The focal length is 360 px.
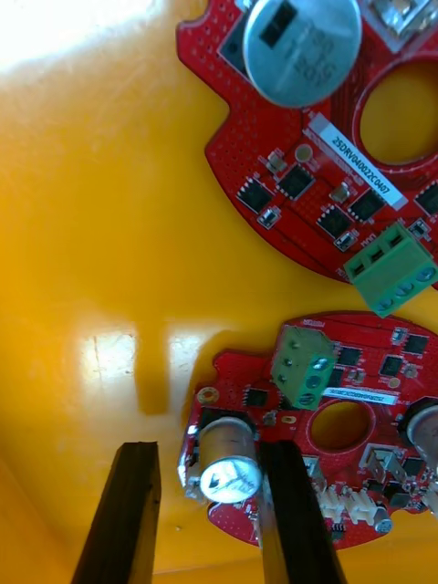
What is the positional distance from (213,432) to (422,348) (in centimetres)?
6.3

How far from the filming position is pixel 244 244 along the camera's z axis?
8.6 centimetres

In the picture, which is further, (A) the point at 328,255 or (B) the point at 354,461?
(B) the point at 354,461

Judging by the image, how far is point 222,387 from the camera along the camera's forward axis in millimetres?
101

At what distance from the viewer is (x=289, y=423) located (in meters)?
0.106

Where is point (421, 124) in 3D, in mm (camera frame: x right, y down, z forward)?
(42, -32, 71)

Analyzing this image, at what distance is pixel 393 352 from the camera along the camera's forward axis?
10.1 centimetres

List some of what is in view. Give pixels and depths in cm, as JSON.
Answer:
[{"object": "round red circuit board", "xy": [255, 398], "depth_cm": 10.1}]

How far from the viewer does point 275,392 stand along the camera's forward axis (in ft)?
0.334

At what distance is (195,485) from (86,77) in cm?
10.4

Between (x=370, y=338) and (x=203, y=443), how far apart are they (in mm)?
54

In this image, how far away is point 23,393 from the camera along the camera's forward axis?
106 millimetres

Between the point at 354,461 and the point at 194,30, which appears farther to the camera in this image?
the point at 354,461

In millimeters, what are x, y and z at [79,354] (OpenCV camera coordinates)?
(-36, 20, 100)

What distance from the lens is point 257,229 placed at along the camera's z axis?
0.269 ft

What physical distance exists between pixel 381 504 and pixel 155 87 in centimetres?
13.7

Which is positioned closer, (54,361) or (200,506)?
(54,361)

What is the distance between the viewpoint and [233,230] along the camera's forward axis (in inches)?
3.31
